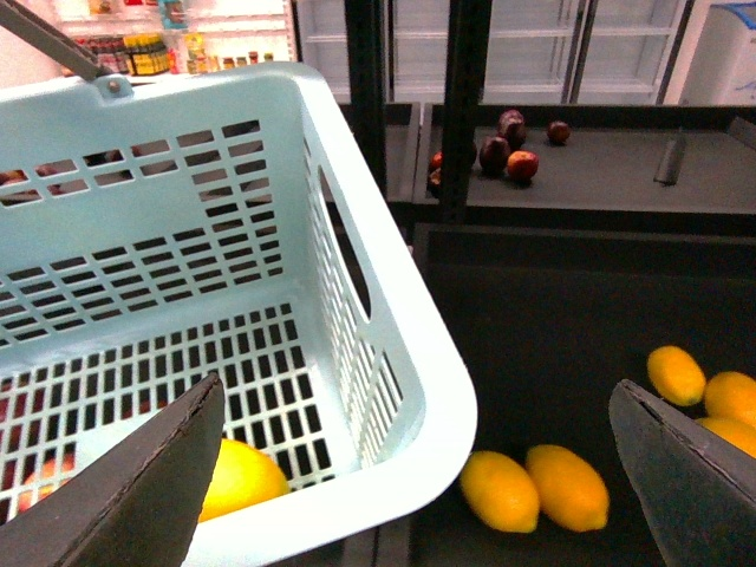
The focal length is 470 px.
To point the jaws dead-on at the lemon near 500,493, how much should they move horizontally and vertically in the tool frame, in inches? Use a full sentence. The in-plane displacement from the gripper axis to the lemon near 500,493 amounts to 4.1 in to the right and 12.1 in down.
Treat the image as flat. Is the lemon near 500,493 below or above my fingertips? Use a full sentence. The lemon near 500,493 appears below the fingertips in the image.
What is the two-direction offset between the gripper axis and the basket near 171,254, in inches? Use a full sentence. Aligning the claw with the basket near 171,254 in the gripper's own frame takes 6.7 in to the left and 3.6 in down.
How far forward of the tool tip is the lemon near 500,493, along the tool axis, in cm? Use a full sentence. The approach depth from the fingertips to the lemon near 500,493 is about 20.2 cm.
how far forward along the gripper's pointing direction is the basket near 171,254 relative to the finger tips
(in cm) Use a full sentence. The forward distance from the fingertips along the tool axis to the basket near 171,254 is 25.7 cm.
